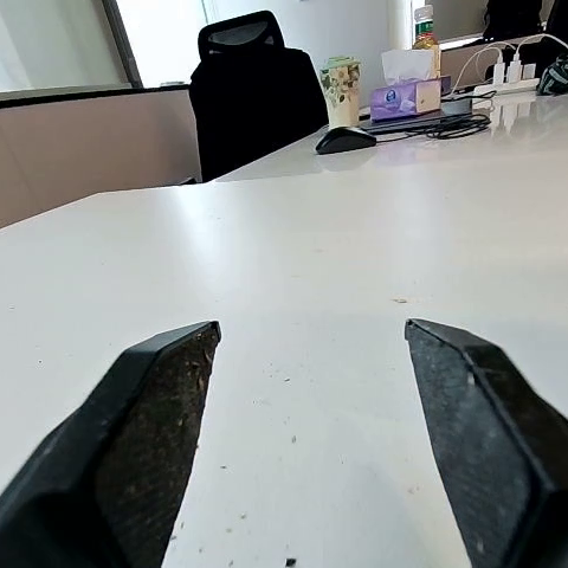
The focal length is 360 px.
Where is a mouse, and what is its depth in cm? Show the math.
Location: (344, 140)
Edge pixels: (319, 142), (373, 135)
Span in the image = √((373 - 319)² + (142 - 135)²) = 54 px
Actual span ≈ 9.0 cm
Distance from the camera = focal length · actual span / span in the image = 360 · 9.0 / 54 = 60.0 cm
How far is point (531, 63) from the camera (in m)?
1.017
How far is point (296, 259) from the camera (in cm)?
24.7
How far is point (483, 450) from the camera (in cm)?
6.1
